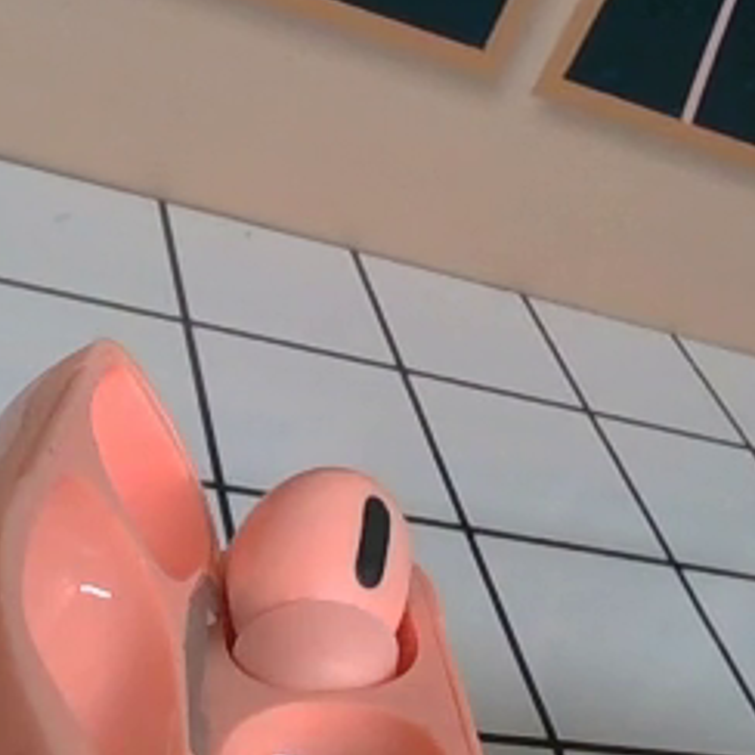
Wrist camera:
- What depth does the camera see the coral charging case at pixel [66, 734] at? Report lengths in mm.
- The coral charging case at pixel [66, 734] sits about 62 millimetres away.
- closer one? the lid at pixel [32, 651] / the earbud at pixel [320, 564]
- The lid is in front.
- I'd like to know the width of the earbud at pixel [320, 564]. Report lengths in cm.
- Just about 1.5 centimetres.
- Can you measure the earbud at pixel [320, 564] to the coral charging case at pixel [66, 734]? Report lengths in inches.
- roughly 1.3 inches
